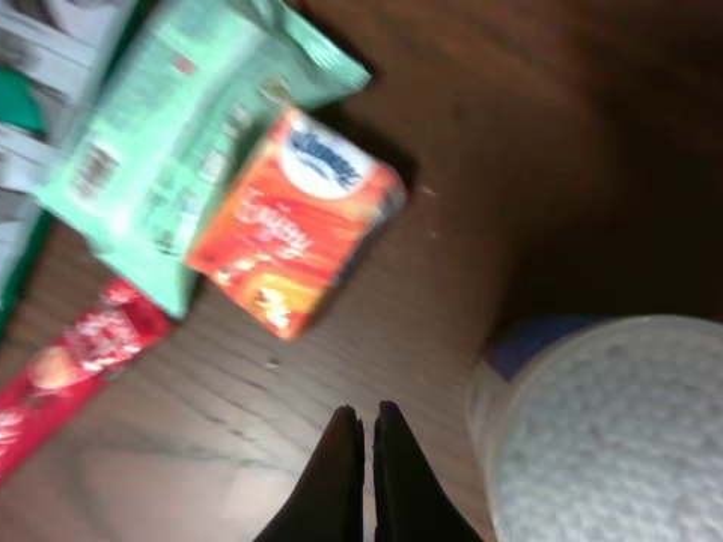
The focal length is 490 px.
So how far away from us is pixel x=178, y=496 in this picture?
0.208 meters
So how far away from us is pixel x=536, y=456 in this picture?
0.110 meters
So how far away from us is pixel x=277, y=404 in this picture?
0.205 meters
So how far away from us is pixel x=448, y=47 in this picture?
0.204 meters
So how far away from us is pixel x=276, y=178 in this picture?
0.180 meters
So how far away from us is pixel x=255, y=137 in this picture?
0.183 meters
